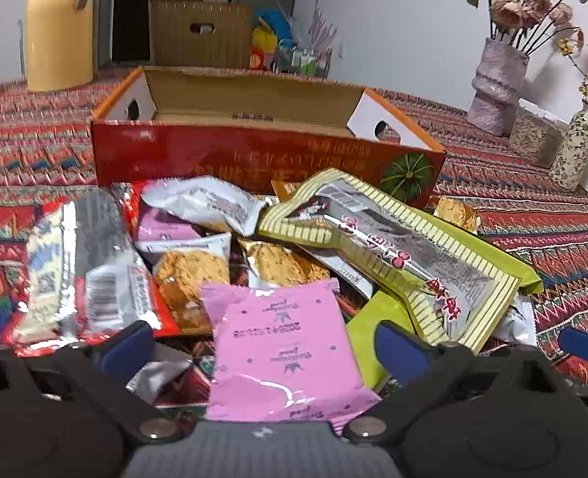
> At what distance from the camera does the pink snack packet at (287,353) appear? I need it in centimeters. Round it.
15 centimeters
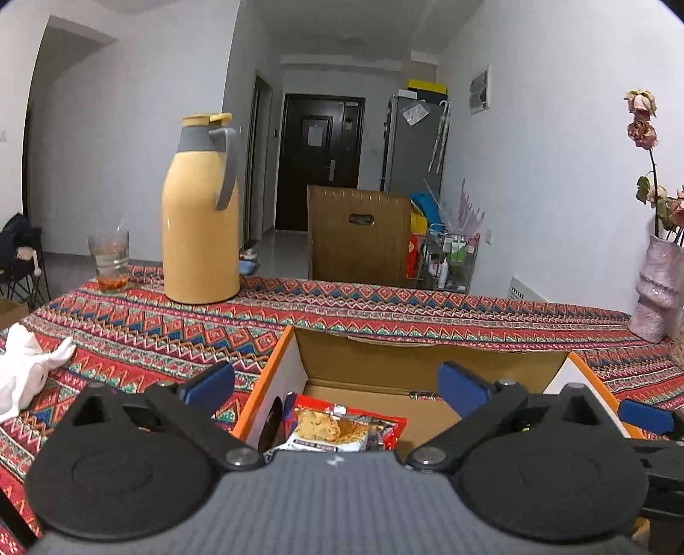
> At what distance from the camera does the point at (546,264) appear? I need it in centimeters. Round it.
118 centimeters
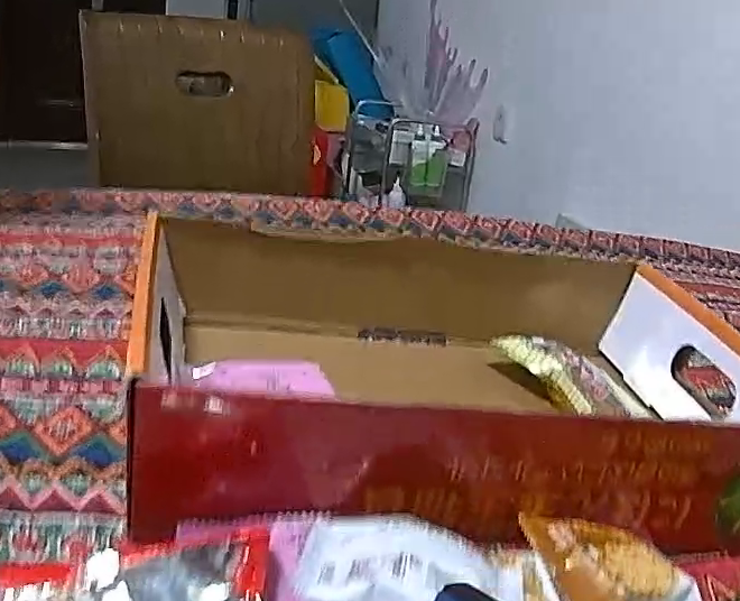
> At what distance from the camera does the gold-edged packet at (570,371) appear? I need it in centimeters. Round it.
47 centimeters
